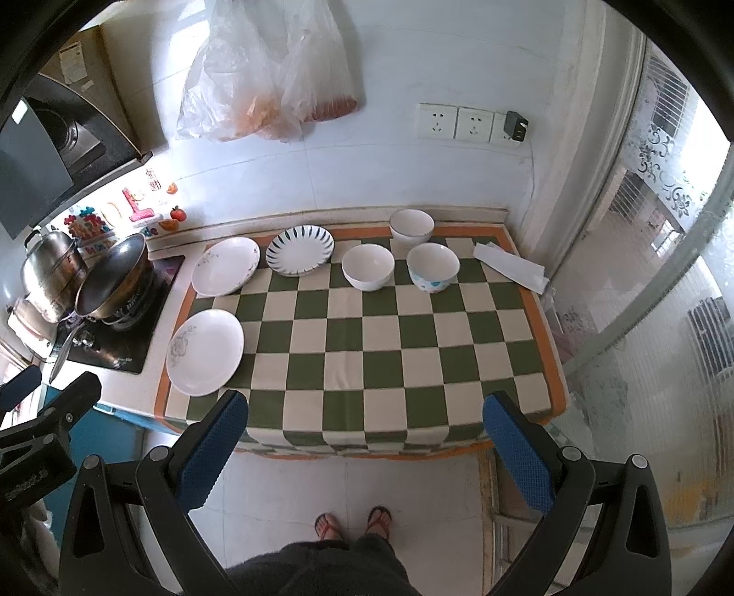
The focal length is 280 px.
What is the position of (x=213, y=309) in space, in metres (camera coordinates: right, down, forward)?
(-0.359, -0.007, 0.589)

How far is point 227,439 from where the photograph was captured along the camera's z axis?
8.8cm

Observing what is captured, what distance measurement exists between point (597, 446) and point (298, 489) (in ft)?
3.636

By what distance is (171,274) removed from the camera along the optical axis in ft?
2.285

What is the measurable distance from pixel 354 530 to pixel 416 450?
27.31 inches

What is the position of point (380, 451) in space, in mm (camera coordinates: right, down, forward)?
(28, 334, 628)

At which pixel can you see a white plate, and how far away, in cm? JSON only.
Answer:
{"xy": [225, 272], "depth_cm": 68.8}

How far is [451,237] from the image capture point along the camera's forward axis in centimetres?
71.8

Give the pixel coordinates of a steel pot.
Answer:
(48, 273)

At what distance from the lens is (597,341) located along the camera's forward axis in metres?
0.501

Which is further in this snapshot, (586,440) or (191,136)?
(586,440)

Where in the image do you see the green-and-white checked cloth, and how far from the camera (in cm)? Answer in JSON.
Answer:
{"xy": [367, 358], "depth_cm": 54.5}

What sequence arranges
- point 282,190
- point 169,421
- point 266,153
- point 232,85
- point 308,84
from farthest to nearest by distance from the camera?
1. point 282,190
2. point 266,153
3. point 169,421
4. point 308,84
5. point 232,85

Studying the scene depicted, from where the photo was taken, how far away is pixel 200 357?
54.8cm

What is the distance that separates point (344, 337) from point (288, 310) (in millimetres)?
144

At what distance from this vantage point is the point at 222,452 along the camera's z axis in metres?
0.083

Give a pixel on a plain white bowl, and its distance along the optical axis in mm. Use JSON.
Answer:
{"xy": [368, 266], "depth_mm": 647}

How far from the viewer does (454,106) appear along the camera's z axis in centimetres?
48.1

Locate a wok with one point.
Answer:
(113, 282)

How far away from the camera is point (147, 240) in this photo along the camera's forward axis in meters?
0.750

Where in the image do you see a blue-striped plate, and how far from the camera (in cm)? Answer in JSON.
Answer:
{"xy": [299, 250], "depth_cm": 71.2}

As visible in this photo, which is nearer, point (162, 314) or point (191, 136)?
point (191, 136)

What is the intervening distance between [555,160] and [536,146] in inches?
3.23
